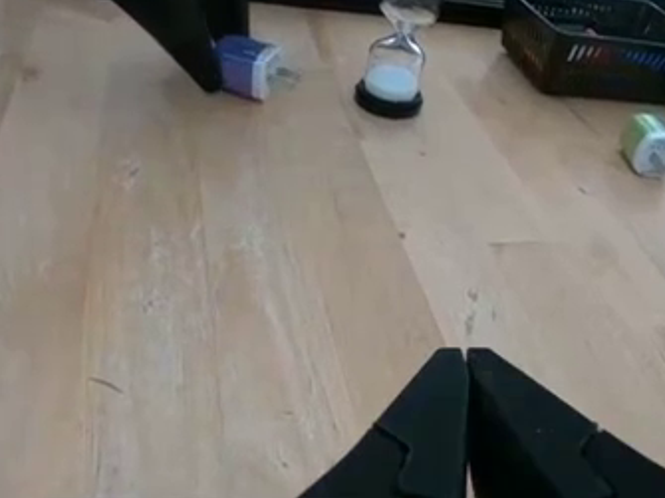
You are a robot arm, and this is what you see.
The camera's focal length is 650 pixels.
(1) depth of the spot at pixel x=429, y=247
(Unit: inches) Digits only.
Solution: 12
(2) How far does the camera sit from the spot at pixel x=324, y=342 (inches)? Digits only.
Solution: 10
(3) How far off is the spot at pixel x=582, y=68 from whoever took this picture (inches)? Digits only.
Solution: 19
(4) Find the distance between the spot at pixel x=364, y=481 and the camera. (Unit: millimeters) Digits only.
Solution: 62
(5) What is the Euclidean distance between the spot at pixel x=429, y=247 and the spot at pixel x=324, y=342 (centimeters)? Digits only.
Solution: 9
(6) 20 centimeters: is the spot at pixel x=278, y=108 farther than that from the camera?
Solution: yes
